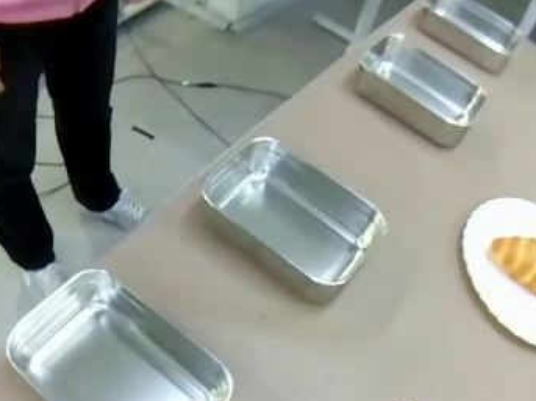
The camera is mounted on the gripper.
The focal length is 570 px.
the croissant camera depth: 60.5 centimetres
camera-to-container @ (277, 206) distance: 65.5 centimetres
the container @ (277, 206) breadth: 18.8 centimetres
